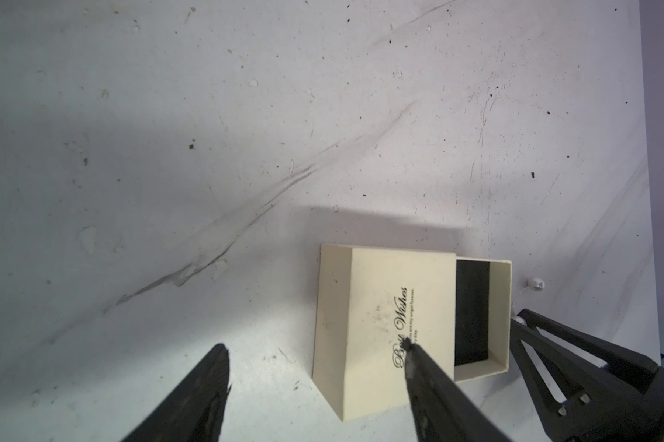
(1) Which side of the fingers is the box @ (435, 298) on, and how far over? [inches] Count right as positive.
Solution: 2.7
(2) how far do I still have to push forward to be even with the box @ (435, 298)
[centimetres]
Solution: 5.0
